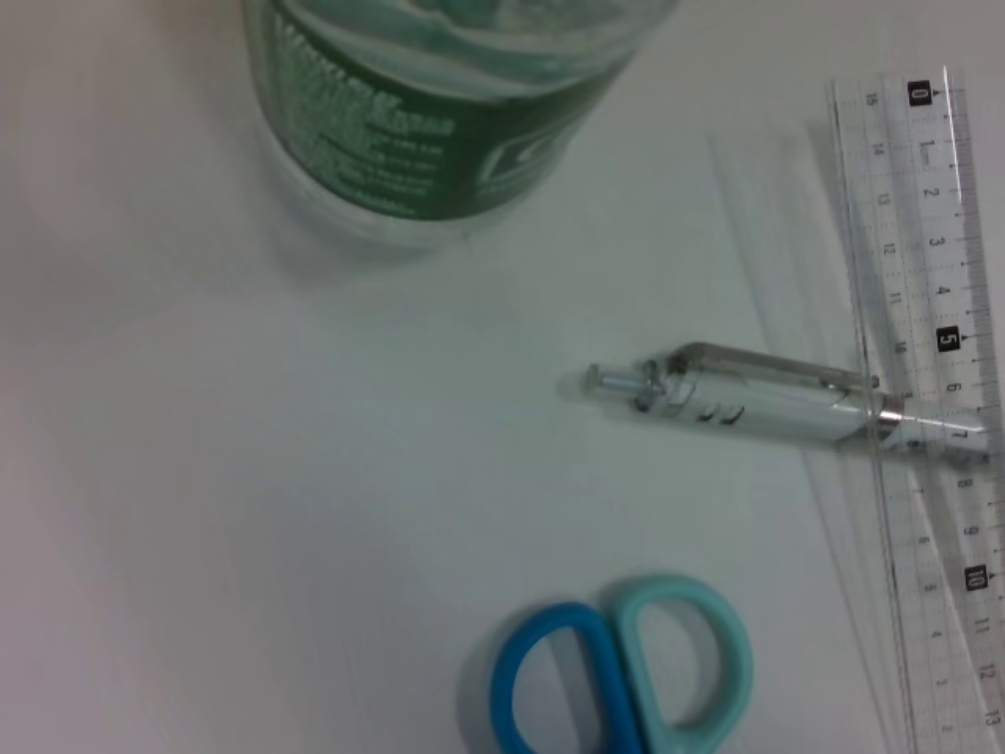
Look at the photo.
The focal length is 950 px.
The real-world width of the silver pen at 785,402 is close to 1.7 cm.
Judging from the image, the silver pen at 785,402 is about 8.6 cm long.
